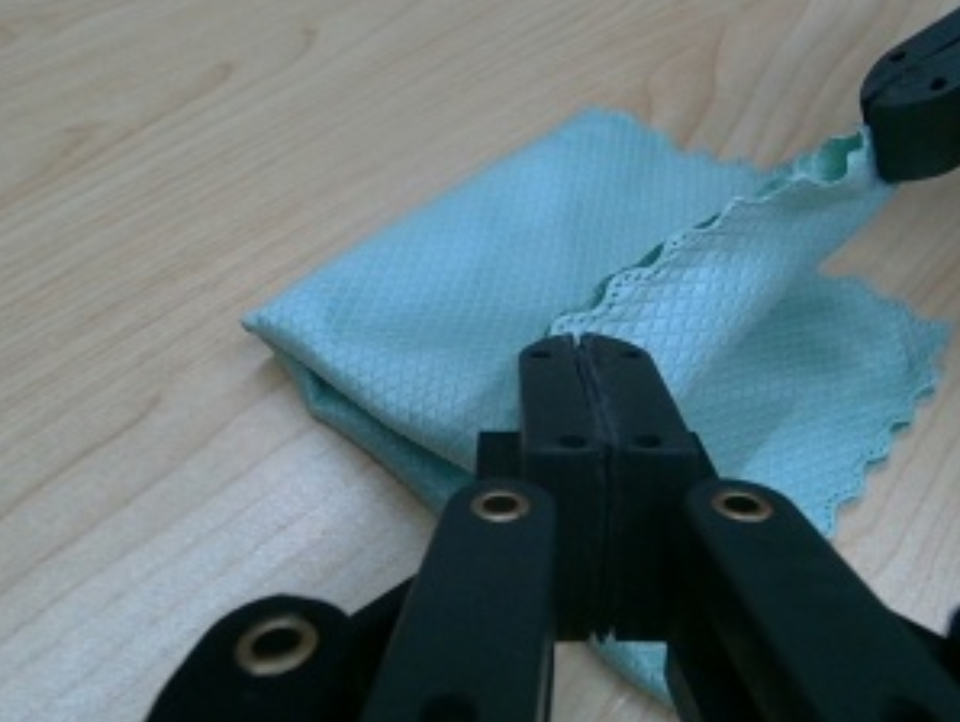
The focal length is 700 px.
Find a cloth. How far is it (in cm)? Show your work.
Pixel: (600, 220)
Edge pixels: (280, 293), (945, 337)
Apparent size = √((945 - 280)² + (337 - 293)²) = 666 px
Real size ≈ 17.2 cm
Depth = focal length · real size / apparent size = 700 · 17.2 / 666 = 18.1 cm
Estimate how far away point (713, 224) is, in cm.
13.0
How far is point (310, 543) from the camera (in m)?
0.14
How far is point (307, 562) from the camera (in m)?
0.14
